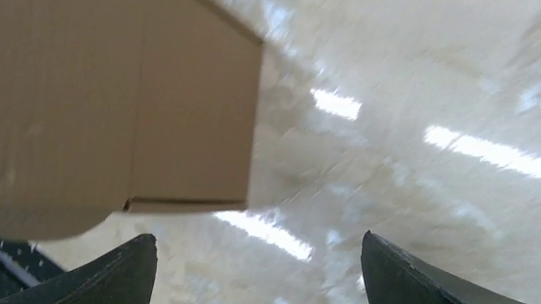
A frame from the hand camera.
Prompt: Determine if the end effector, advanced 1 inch along its pointing direction, would still be short of the box at (109, 80).
Response: yes

Prompt: If the jaws kept going straight ahead, would they pass within 2 inches of the box at (109, 80)?
Response: no

